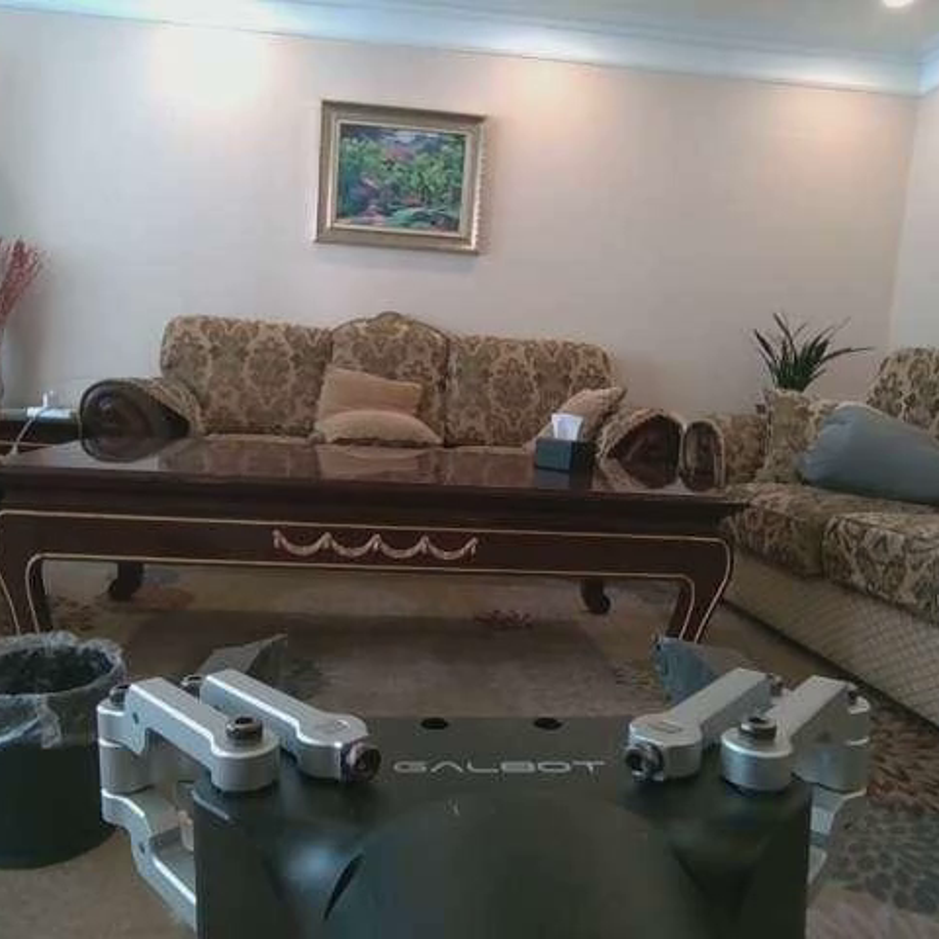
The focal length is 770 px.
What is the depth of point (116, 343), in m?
3.63
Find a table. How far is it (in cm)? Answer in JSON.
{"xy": [368, 491], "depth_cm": 166.9}
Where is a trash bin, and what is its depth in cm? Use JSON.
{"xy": [36, 744], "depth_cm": 107.1}
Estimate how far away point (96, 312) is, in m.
3.60
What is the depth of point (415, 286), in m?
3.72
